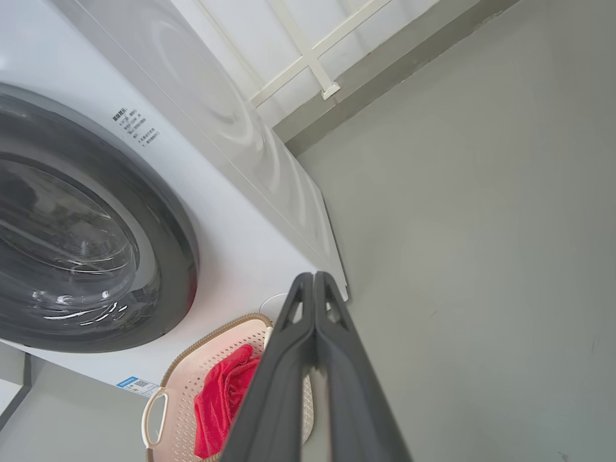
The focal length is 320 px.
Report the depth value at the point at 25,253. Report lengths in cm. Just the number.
52.3
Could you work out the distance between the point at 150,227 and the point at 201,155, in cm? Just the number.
12.5
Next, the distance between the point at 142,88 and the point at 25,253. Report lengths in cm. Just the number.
38.4
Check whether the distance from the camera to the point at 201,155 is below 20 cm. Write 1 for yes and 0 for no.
0
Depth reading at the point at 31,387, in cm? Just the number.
151.3
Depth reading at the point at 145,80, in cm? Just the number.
40.0
